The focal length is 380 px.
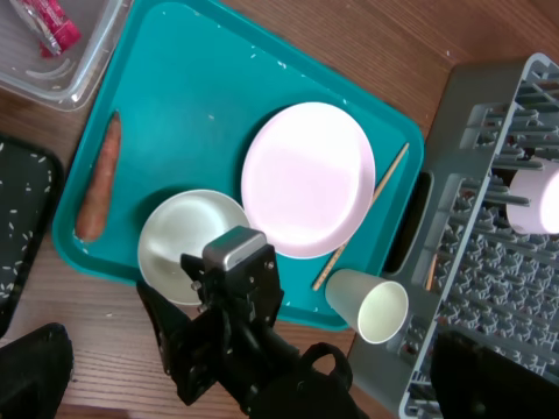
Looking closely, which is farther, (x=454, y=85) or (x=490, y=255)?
(x=490, y=255)

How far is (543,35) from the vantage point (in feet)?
2.103

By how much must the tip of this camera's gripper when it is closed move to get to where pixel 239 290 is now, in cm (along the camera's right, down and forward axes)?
(-1.8, 1.8, 14.7)

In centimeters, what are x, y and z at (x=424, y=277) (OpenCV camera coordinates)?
(18.8, 8.9, 50.5)

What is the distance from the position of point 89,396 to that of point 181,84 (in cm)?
35.1

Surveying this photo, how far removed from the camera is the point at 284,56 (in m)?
0.428

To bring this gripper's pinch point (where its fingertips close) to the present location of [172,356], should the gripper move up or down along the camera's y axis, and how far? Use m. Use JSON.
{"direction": "down", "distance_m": 0.071}

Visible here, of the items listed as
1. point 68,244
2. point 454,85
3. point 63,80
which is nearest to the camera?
point 63,80

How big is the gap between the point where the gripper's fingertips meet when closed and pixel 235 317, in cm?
16.2

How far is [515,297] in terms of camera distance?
0.698 meters

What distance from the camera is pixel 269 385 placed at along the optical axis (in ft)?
0.642

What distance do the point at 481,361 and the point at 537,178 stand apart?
0.582 m

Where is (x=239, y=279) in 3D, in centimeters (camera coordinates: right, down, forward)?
(-2.6, 4.5, 24.0)

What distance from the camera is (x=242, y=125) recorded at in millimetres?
424

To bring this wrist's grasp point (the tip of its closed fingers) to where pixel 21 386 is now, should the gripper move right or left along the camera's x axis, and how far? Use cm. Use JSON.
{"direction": "left", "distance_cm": 4.4}

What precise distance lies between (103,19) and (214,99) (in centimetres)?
13.5

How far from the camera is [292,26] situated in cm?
43.5

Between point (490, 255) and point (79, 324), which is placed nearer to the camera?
point (79, 324)

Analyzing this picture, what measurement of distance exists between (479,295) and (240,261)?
1.820 ft

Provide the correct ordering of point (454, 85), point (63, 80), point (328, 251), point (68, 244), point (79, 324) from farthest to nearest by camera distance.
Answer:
point (454, 85)
point (328, 251)
point (79, 324)
point (68, 244)
point (63, 80)

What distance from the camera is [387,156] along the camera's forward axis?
528mm

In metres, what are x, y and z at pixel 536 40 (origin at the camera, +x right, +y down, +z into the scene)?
(0.412, -0.273, 0.635)

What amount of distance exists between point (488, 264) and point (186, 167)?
52.9 cm

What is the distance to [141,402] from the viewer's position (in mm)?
426

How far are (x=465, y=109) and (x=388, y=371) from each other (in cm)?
36.3

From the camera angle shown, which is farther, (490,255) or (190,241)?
(490,255)

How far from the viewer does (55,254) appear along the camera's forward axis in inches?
14.09
